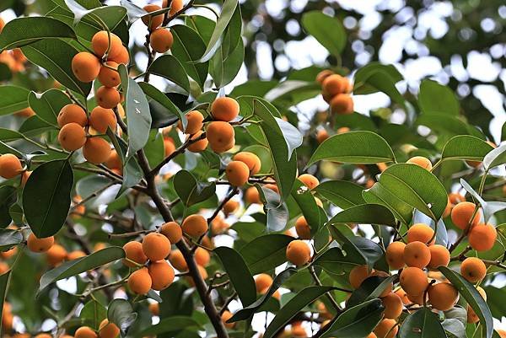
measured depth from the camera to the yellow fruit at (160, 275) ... 69.9 cm
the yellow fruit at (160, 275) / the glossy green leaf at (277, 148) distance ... 10.4 cm
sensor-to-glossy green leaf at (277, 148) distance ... 68.9 cm
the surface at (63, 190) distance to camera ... 70.6 cm
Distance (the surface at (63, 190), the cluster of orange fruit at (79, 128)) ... 5.3 cm
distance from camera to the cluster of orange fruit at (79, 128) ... 67.1 cm
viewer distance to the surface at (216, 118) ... 69.4 cm
